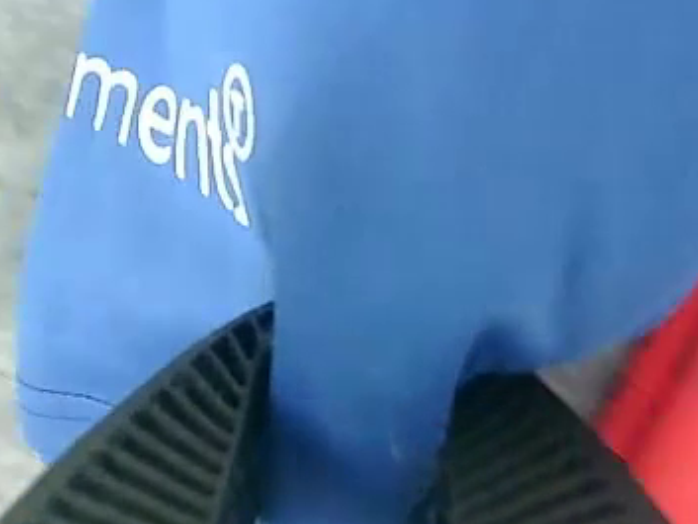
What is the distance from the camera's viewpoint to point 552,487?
9.5cm

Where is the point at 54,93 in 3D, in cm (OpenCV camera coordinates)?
(-6.8, -3.9, 20.9)

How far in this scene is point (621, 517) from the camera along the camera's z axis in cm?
9.1

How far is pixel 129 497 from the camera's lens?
93 mm

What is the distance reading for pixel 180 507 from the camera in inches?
3.67

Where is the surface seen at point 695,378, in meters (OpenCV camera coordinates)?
(0.077, 0.026, 0.197)

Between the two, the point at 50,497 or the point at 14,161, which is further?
the point at 14,161

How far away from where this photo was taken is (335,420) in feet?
0.39

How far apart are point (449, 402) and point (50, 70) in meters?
0.14

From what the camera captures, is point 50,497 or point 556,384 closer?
point 50,497

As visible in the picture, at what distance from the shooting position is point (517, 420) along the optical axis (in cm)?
10.6

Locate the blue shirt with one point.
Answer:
[451,60]

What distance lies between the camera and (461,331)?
11.1 cm

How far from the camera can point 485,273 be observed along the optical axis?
0.11 m

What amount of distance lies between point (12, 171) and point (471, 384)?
5.60 inches

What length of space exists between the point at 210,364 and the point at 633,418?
12.7 cm

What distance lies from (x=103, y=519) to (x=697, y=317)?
149 millimetres
